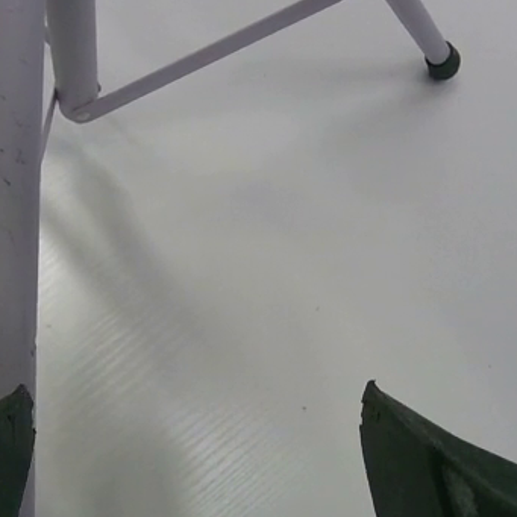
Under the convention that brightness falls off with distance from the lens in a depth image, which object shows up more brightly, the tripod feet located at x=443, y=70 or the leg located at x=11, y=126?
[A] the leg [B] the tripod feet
A
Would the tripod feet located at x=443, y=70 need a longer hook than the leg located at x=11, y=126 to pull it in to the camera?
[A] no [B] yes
B
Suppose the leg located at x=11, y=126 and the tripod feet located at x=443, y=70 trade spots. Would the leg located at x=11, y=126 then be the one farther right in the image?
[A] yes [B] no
A
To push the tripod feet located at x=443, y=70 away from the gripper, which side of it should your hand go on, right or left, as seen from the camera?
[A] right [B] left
B
